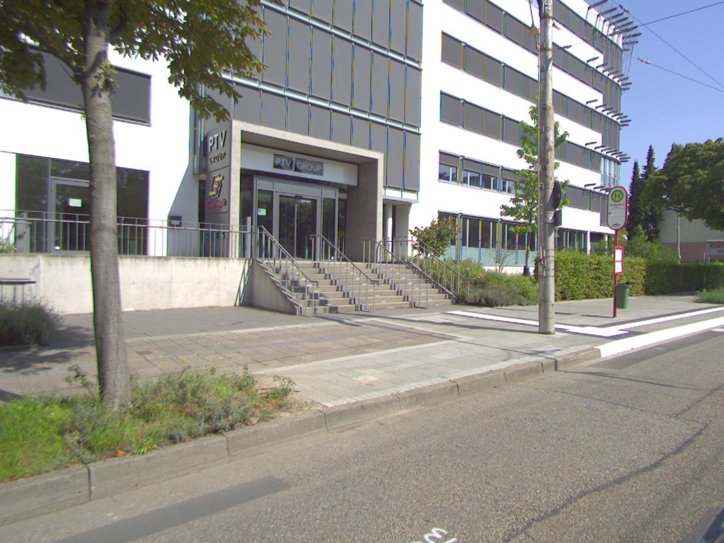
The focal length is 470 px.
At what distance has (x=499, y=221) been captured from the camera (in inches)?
1120

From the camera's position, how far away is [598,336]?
30.2ft

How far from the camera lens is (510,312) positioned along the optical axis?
12972 millimetres

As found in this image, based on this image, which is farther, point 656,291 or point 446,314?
point 656,291

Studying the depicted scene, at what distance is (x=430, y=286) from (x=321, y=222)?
5.18 metres

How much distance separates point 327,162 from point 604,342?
12644 mm

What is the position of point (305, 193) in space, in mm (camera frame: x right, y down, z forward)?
(-2126, -2823, 17740)

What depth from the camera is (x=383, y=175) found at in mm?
18727

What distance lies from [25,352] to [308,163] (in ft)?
41.1

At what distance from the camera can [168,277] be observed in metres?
12.1

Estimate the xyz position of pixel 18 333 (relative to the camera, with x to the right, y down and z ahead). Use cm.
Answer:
(-519, 91, 723)

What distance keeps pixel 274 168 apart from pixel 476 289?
8.22 metres

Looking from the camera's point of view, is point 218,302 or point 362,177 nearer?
point 218,302

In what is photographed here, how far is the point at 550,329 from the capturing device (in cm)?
976

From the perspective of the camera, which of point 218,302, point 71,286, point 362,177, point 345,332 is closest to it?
point 345,332

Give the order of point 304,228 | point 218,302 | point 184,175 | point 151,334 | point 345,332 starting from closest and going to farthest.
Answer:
point 151,334, point 345,332, point 218,302, point 184,175, point 304,228

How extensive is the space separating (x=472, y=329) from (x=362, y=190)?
10.7m

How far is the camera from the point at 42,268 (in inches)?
409

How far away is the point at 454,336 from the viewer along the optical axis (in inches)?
353

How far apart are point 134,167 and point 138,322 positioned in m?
7.85

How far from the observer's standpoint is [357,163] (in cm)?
1939

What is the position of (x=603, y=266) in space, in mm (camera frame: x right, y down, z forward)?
(10150, -230, 19687)

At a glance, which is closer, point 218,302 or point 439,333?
point 439,333
